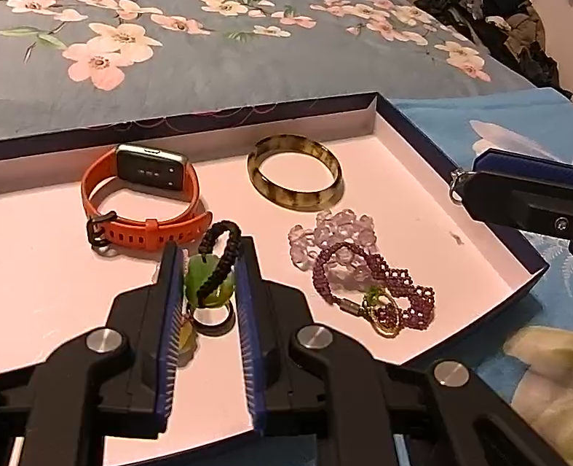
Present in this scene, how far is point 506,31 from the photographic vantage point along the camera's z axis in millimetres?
1386

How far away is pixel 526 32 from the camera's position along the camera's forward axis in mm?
1404

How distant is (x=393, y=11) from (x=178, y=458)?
940 millimetres

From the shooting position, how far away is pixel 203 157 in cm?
28.4

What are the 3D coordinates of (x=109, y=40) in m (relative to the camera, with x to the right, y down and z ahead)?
(-0.208, -0.225, 0.467)

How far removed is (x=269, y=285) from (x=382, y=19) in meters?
0.839

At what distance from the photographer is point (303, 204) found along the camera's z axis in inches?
10.72

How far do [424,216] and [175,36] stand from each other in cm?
41.4

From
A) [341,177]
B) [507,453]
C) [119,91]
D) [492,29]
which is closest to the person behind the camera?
[507,453]

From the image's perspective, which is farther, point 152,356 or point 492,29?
point 492,29

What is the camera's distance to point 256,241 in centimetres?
25.0

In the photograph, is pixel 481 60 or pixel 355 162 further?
pixel 481 60

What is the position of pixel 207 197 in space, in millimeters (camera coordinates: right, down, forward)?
(-47, -21, 263)

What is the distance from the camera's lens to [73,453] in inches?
2.21

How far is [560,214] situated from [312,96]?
1.359 ft

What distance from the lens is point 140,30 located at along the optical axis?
512 millimetres

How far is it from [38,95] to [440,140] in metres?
0.382

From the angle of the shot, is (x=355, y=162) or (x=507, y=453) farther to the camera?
(x=355, y=162)

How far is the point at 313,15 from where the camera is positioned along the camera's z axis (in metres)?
0.755

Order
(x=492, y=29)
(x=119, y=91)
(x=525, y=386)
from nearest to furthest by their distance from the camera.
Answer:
(x=525, y=386)
(x=119, y=91)
(x=492, y=29)

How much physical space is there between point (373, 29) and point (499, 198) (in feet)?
2.284

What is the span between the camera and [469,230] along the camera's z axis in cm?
28.6

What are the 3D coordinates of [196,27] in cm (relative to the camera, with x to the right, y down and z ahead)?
(-12.9, -30.4, 60.7)
